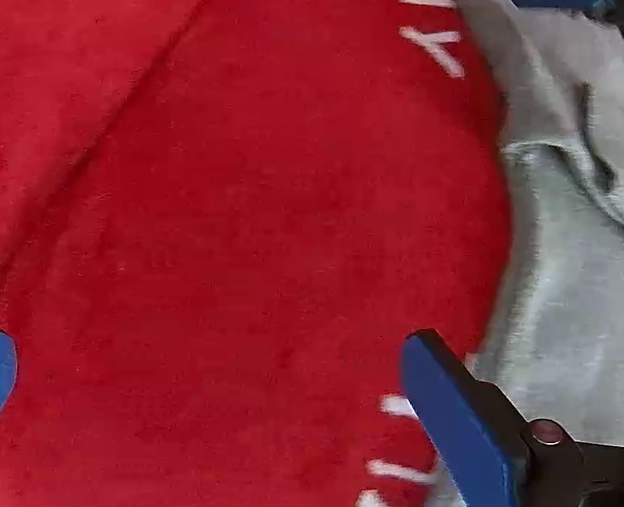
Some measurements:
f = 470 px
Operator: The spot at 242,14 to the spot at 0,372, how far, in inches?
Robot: ~7.8 inches
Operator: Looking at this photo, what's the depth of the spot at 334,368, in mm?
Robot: ~175 millimetres
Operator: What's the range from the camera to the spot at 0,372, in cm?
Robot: ~9.0 centimetres
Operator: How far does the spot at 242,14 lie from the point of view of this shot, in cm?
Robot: ~21.2 centimetres
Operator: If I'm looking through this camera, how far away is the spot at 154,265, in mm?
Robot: ~168 millimetres
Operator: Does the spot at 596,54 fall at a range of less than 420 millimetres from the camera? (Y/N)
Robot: Y
